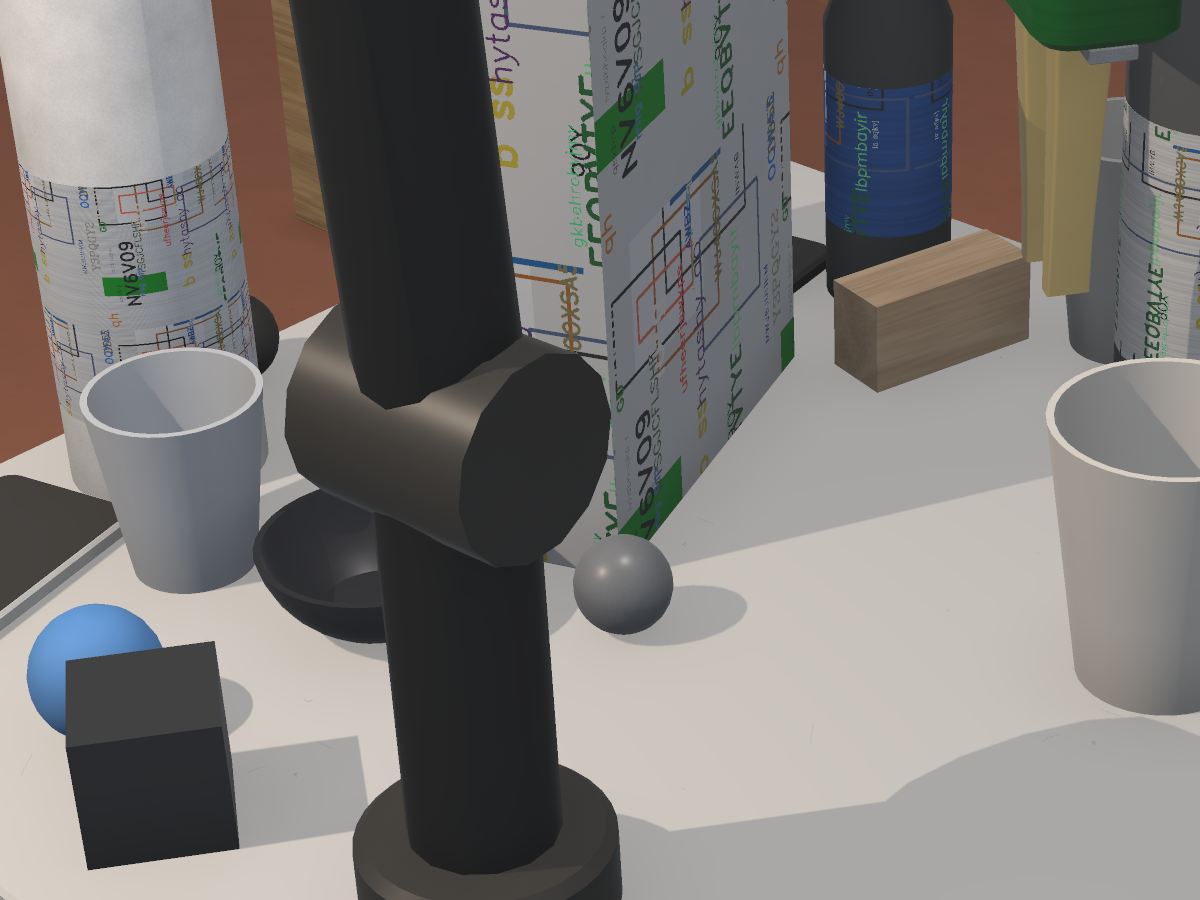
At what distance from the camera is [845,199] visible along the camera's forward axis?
1.354 metres

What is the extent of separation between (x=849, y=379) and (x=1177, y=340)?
169mm

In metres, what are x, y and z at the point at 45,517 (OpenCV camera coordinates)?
(-0.237, 0.029, 1.237)

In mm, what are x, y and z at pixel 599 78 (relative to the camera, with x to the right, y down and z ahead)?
(0, -139, 1081)

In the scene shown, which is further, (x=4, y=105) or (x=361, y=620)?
(x=4, y=105)

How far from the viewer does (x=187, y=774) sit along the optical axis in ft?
3.368

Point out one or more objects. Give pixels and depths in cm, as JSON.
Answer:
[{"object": "block", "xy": [931, 310], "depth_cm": 130.5}, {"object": "cube", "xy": [150, 755], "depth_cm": 102.0}]

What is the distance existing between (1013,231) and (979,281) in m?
1.740

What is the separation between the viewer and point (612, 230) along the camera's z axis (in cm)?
111.7

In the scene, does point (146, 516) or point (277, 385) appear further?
point (277, 385)

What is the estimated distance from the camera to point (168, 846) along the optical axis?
1.041m

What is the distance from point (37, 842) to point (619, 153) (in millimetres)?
339

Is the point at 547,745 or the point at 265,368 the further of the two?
the point at 265,368

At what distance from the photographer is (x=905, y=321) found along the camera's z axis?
129.9cm

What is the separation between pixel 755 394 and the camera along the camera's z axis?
1.300m

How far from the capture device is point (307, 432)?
2.971 feet

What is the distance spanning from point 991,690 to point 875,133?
0.326 meters

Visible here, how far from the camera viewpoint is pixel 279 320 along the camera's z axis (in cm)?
294.1
